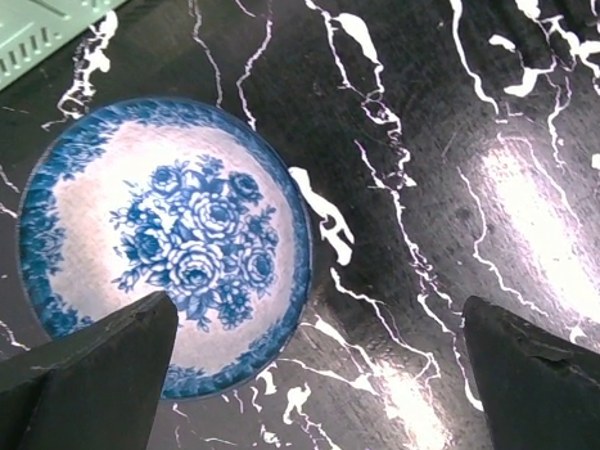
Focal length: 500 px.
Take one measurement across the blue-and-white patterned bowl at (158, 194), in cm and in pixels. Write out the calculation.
Actual span ~ 11.5 cm
Opposite edges: (37, 168), (300, 313)
Span in the image = sqrt((300 - 37)**2 + (313 - 168)**2) = 300 px
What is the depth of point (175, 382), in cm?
20.2
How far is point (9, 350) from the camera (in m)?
0.266
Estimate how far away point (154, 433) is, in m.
0.263
